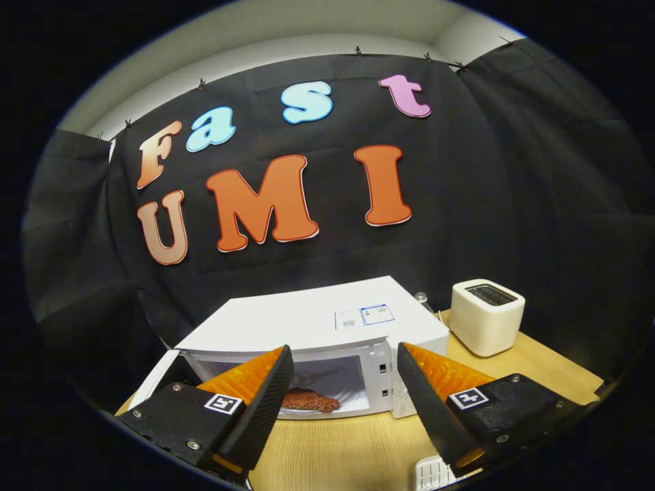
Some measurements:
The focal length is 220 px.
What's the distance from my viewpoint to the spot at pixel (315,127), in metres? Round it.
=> Roughly 0.66 m.
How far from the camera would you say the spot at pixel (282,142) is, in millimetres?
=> Approximately 664 mm.
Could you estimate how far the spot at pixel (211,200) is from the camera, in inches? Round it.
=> About 27 in from the camera.
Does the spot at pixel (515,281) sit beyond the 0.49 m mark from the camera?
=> yes
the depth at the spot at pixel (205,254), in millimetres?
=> 723 mm from the camera.
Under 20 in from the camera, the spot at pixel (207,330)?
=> yes
